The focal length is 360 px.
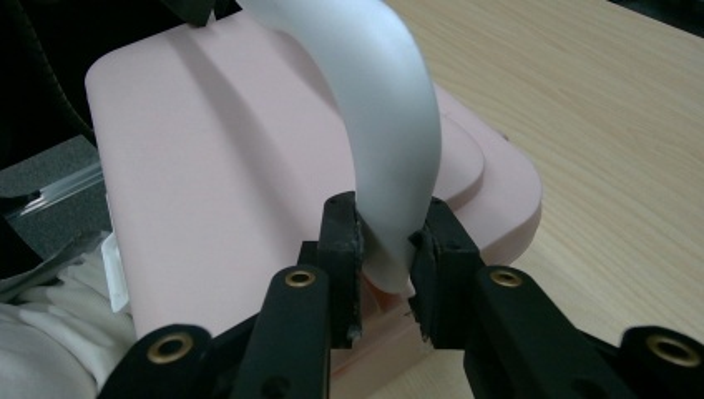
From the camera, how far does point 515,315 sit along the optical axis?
0.202 feet

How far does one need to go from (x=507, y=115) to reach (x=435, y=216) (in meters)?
0.307

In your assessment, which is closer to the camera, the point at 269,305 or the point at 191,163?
the point at 269,305

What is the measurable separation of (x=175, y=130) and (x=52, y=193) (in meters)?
1.277

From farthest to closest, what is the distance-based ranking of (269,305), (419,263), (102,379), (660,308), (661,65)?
(661,65), (102,379), (660,308), (419,263), (269,305)

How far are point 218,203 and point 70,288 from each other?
1.116 feet

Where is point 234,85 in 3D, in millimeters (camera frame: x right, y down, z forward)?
(-61, -60, 189)

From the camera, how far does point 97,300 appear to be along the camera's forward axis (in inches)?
13.93

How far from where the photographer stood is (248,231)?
0.126m

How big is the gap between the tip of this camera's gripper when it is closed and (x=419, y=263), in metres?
0.027

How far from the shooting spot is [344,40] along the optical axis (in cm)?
6.9

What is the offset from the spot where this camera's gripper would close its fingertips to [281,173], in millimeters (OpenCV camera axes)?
(-38, -19, 40)

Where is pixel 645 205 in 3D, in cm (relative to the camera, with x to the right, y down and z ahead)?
(23.3, 0.4, 28.3)

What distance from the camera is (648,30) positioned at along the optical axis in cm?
39.4

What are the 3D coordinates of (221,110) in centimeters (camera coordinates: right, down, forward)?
(-6.4, -4.5, 17.9)

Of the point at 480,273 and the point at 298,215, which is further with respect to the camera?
the point at 298,215

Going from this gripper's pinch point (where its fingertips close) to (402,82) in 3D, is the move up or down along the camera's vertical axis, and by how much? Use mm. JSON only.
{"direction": "up", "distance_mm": 31}

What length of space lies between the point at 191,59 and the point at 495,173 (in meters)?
0.172

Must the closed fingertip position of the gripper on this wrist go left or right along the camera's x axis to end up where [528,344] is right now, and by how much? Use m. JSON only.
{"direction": "right", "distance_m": 0.018}

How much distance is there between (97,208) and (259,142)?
119.0cm

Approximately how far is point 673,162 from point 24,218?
1489 millimetres

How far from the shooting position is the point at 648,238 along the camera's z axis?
26.8cm

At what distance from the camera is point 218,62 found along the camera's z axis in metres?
0.199

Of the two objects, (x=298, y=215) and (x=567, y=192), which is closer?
(x=298, y=215)

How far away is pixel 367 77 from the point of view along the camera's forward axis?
0.070 m

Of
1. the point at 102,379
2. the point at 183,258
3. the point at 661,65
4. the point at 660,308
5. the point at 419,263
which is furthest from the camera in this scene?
the point at 661,65

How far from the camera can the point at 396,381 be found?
0.237 metres
